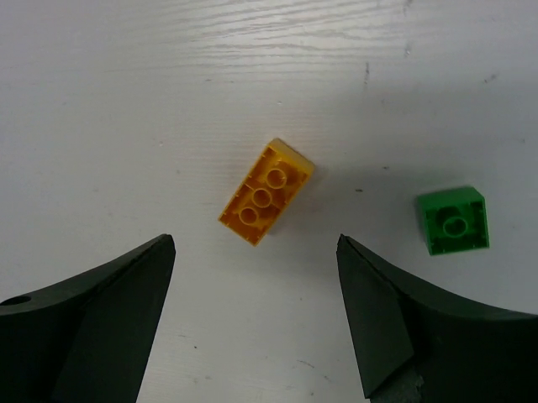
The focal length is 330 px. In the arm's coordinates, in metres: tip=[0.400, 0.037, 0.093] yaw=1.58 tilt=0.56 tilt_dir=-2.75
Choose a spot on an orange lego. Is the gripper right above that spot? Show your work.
Orange lego: at (281, 171)
Spot straight below the gripper: (281, 199)
Error right in the image ≈ -0.001 m
Error up in the image ≈ 0.018 m
Image right, in the arm's axes = (cos(yaw), sin(yaw)) = (cos(1.58), sin(1.58)) = (-0.009, 1.000)
Image up, in the arm's axes = (-sin(yaw), cos(yaw)) = (-1.000, -0.009)
Move = error right × image right + error up × image up = -0.001 × (-0.009, 1.000) + 0.018 × (-1.000, -0.009) = (-0.018, -0.001) m
Goal = tip + move = (0.400, 0.037) + (-0.018, -0.001) = (0.382, 0.036) m
Distance to move = √((-0.018)² + (-0.001)²) = 0.018 m
Lined up (within 0.02 m)? 0.018 < 0.02, so yes
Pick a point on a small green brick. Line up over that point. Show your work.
Small green brick: at (455, 220)
Spot straight below the gripper: (281, 199)
Error right in the image ≈ 0.099 m
Error up in the image ≈ -0.004 m
Image right, in the arm's axes = (cos(yaw), sin(yaw)) = (cos(1.58), sin(1.58)) = (-0.009, 1.000)
Image up, in the arm's axes = (-sin(yaw), cos(yaw)) = (-1.000, -0.009)
Move = error right × image right + error up × image up = 0.099 × (-0.009, 1.000) + (-0.004) × (-1.000, -0.009) = (0.003, 0.099) m
Goal = tip + move = (0.400, 0.037) + (0.003, 0.099) = (0.403, 0.136) m
Distance to move = √(0.003² + 0.099²) = 0.099 m
Lined up to begin with (within 0.02 m)? 0.099 ≥ 0.02, so no
